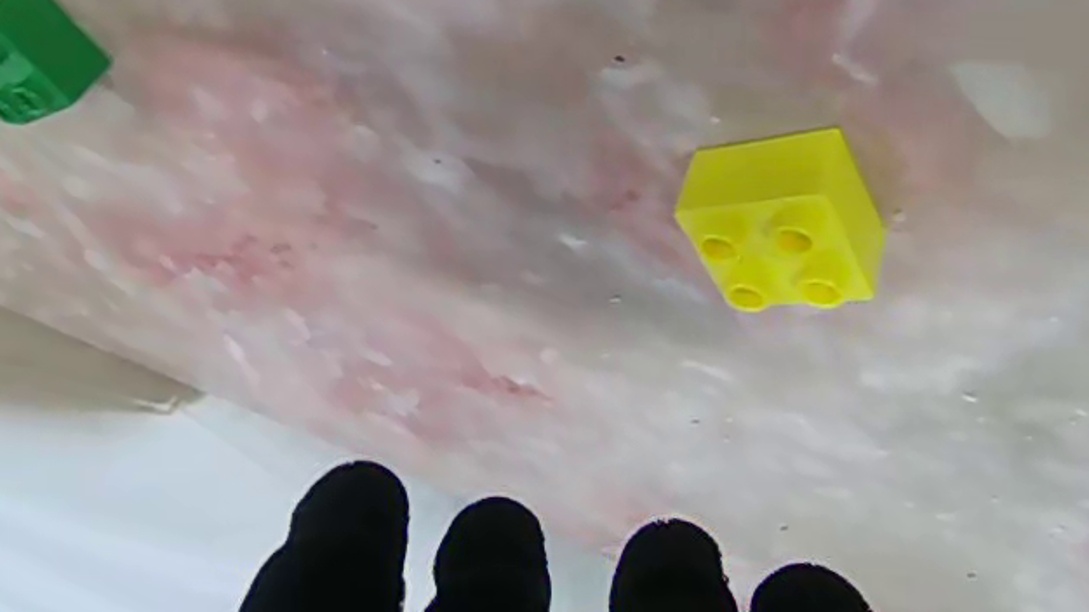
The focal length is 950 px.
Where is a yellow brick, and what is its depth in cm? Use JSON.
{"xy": [781, 219], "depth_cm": 19.4}
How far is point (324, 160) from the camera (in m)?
0.279
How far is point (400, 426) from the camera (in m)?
0.407
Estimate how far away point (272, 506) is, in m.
0.429
